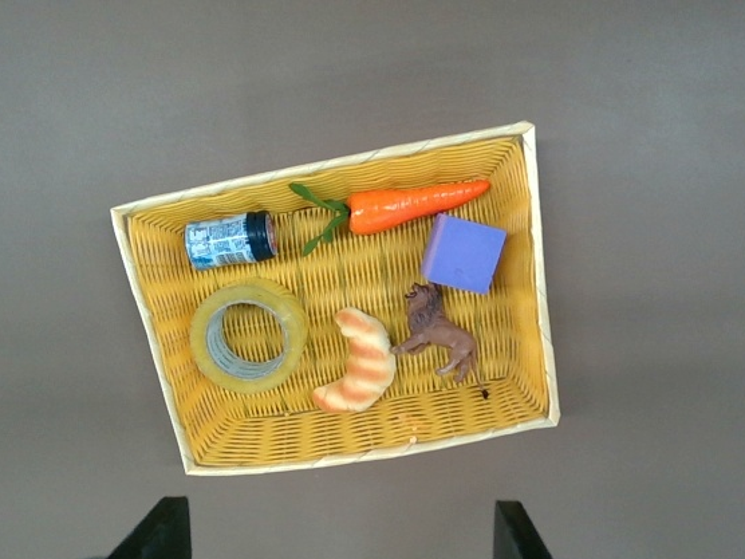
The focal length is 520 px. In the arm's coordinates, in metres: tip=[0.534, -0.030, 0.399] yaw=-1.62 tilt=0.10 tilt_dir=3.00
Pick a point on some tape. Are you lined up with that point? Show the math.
Tape: at (248, 335)
Spot straight below the gripper: (370, 303)
Offset right in the picture ~ -0.129 m
Offset up in the picture ~ -0.034 m
Picture right, in the arm's axes = (cos(yaw), sin(yaw)) = (cos(-1.62), sin(-1.62)) = (-0.049, -0.999)
Picture up, in the arm's axes = (-sin(yaw), cos(yaw)) = (0.999, -0.049)
Move = offset right * picture right + offset up * picture up = -0.129 * (-0.049, -0.999) + (-0.034) * (0.999, -0.049) = (-0.028, 0.131) m
New position = tip + move = (0.534, -0.030) + (-0.028, 0.131) = (0.506, 0.101) m
Distance to move = sqrt((-0.028)**2 + 0.131**2) = 0.134 m
Lined up (within 0.02 m)? 0.134 >= 0.02, so no
